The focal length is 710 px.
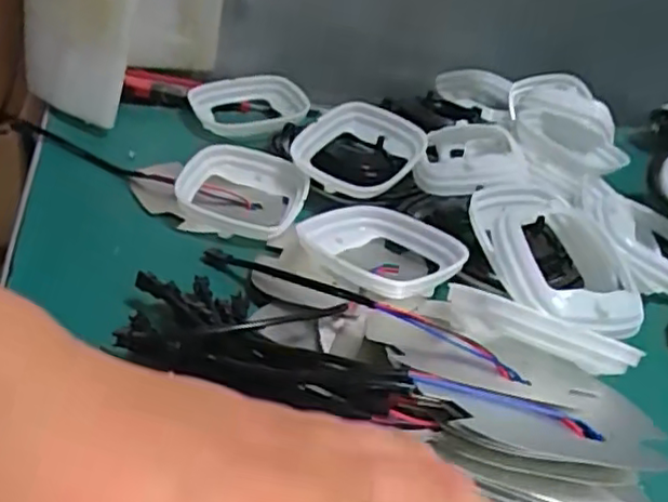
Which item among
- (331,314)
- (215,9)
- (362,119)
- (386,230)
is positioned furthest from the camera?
(215,9)

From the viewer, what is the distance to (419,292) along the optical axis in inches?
16.69

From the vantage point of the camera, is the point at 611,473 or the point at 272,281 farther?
the point at 272,281

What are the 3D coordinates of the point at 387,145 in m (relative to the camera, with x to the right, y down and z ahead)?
(0.043, -0.085, 0.569)

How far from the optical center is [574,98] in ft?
1.926

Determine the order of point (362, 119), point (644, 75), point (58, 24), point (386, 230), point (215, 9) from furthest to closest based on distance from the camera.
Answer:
point (644, 75)
point (215, 9)
point (58, 24)
point (362, 119)
point (386, 230)

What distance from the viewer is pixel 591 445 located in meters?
0.306

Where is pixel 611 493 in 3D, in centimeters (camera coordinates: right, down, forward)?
(12.2, 10.7, 31.0)

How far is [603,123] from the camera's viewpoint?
60.6 cm

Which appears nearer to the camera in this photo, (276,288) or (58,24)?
(276,288)

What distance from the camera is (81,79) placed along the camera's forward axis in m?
0.659

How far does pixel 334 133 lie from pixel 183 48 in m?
0.257

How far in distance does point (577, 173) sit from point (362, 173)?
16.9cm

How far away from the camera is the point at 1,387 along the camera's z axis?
6.42 inches

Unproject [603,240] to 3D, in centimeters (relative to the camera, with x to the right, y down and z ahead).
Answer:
(18.2, -0.7, 47.6)

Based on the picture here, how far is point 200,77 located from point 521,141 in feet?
1.054

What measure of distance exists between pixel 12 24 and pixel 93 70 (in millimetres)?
676

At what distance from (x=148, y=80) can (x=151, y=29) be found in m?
0.048

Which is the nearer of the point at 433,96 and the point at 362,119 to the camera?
the point at 362,119

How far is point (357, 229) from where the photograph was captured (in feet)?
1.663

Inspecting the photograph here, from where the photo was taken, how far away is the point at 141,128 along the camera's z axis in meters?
0.671

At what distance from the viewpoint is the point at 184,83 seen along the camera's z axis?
2.232 ft

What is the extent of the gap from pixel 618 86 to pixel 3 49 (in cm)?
101.4
